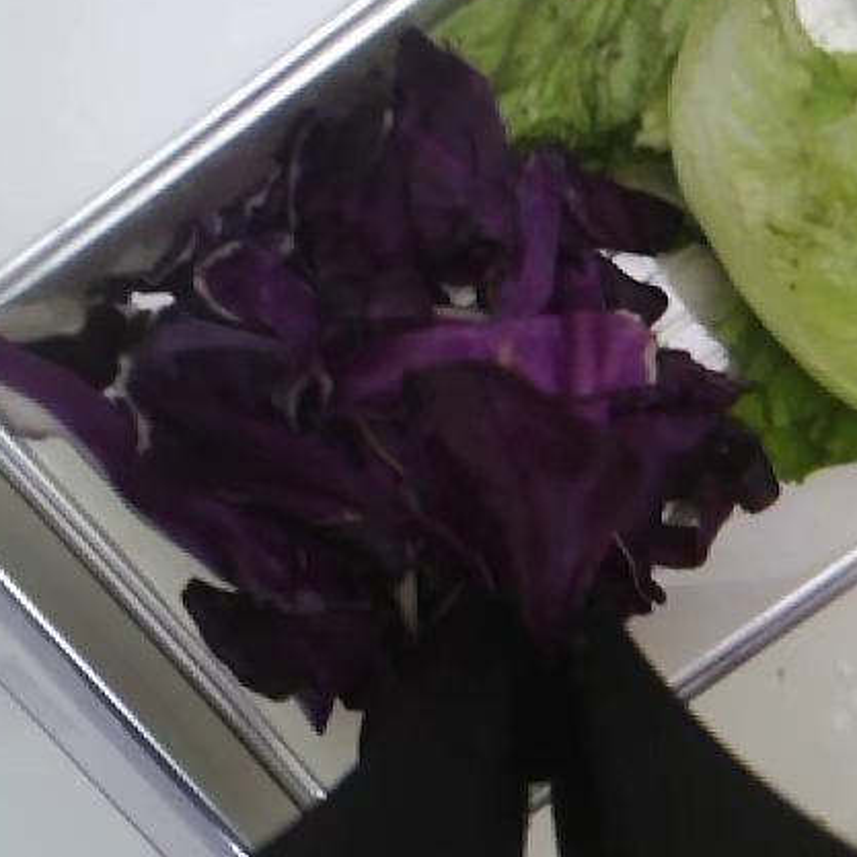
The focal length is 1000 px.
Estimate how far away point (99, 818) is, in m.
0.232
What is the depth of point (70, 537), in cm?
21.7
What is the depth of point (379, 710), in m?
0.195
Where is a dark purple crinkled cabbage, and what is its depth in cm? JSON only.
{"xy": [399, 401], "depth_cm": 18.8}
